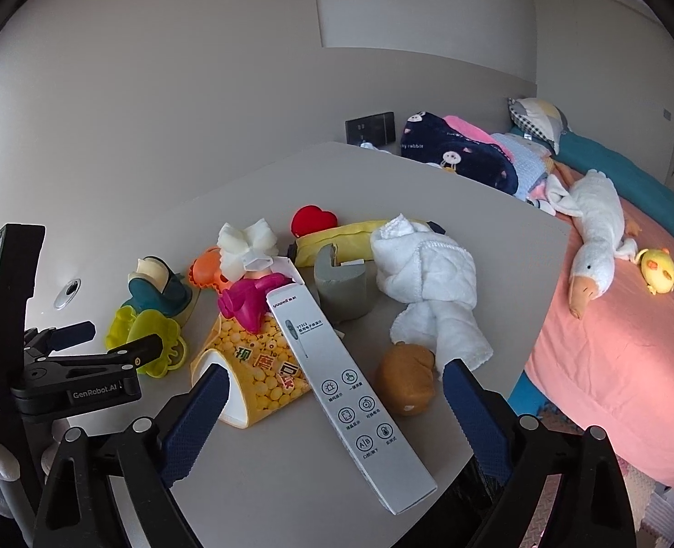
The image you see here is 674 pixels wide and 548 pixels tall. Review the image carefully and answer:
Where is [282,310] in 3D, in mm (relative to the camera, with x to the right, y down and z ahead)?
(-32, 21, 161)

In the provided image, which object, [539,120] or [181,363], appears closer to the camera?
[181,363]

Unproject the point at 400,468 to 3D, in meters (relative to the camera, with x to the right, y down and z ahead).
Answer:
(0.031, 0.092, 0.109)

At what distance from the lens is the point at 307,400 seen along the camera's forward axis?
6.67 inches

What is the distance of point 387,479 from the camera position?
0.105m

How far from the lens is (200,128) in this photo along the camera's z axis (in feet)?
1.228

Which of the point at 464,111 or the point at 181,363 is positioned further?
the point at 464,111

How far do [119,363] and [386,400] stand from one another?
16.9cm

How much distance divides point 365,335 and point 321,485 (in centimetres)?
11.1

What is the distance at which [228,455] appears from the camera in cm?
14.1

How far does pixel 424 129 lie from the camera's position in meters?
0.601

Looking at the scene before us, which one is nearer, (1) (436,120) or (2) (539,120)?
(1) (436,120)

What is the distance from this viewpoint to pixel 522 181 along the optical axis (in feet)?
2.250

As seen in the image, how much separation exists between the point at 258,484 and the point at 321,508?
0.040m

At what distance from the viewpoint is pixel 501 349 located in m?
0.181

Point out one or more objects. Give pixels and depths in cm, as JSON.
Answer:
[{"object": "long white thermometer box", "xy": [347, 388], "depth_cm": 13.5}, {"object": "grey table", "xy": [289, 483], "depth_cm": 12.8}, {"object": "yellow corn snack bag", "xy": [261, 373], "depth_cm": 14.9}]

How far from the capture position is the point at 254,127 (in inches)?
17.33

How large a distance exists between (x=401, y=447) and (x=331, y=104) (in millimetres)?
606
